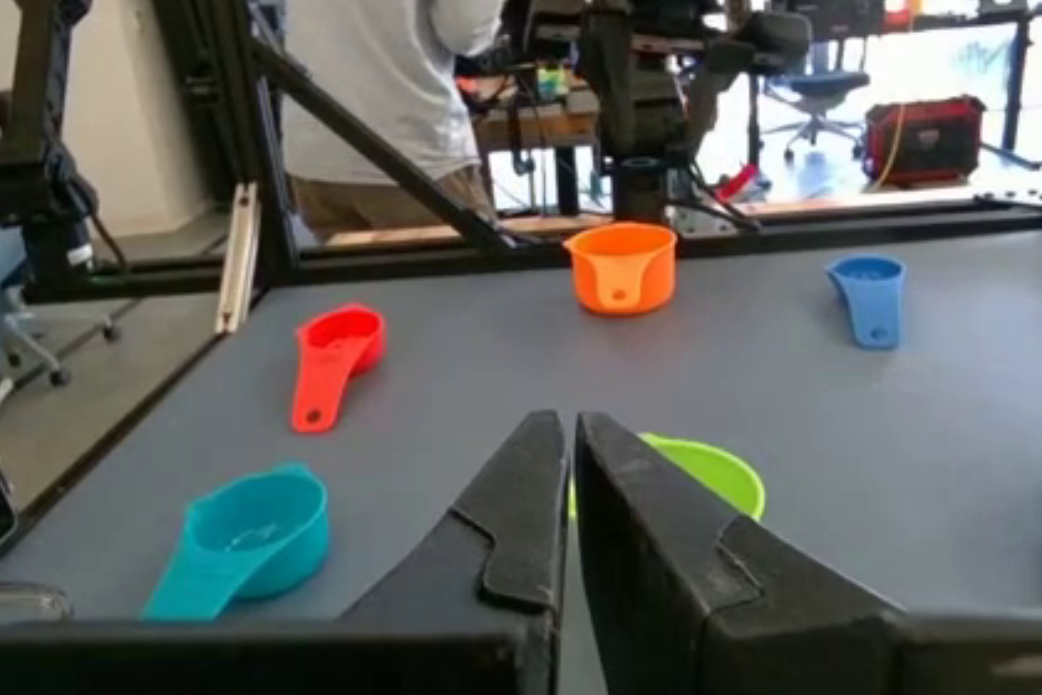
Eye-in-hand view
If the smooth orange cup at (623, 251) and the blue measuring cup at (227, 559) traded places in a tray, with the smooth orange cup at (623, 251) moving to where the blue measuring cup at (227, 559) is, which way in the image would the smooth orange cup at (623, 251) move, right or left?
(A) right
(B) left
B
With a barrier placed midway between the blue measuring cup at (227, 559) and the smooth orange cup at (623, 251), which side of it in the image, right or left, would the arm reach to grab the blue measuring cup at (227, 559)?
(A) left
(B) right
A
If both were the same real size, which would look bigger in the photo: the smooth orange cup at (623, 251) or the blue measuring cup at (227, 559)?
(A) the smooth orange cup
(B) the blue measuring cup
B
